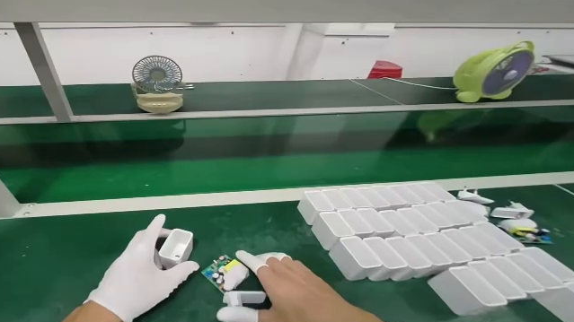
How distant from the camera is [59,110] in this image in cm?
65.6

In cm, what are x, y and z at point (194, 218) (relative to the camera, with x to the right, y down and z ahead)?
(-16.5, 14.0, 49.5)

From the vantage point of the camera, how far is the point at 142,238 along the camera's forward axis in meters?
0.349

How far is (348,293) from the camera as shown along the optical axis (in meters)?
0.458

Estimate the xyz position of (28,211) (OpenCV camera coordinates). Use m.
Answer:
(-0.462, 0.127, 0.404)

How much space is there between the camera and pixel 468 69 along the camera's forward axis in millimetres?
1305

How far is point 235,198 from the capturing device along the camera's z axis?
0.470 m

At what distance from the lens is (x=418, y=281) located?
1.664 feet

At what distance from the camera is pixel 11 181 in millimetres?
457

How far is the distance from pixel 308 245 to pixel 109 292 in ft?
1.036

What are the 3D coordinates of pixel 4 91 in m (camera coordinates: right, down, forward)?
(-1.396, -0.469, 1.050)

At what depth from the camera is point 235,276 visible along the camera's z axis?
399mm

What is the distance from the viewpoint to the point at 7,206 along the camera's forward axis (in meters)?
0.378
